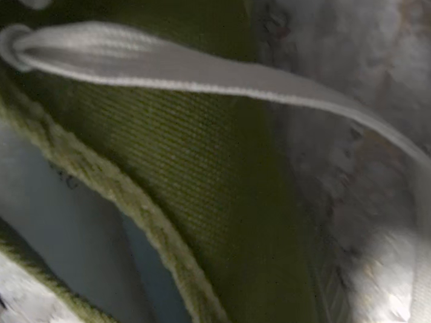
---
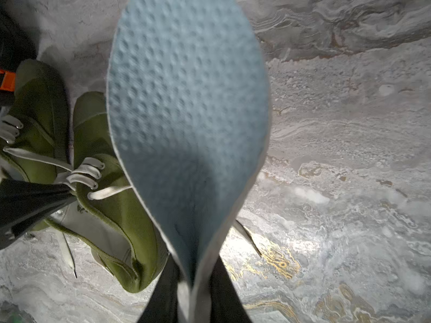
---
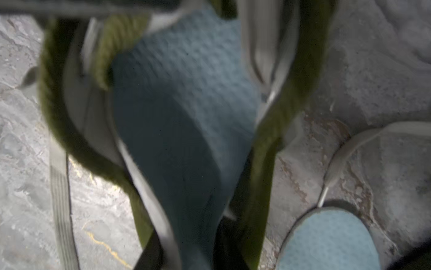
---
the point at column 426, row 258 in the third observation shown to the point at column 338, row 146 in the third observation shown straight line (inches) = 3.9
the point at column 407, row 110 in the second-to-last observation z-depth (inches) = 7.4
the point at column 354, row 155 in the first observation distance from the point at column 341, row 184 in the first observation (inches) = 0.4
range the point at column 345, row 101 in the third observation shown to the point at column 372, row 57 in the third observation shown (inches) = 1.3
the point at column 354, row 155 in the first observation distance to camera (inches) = 5.1
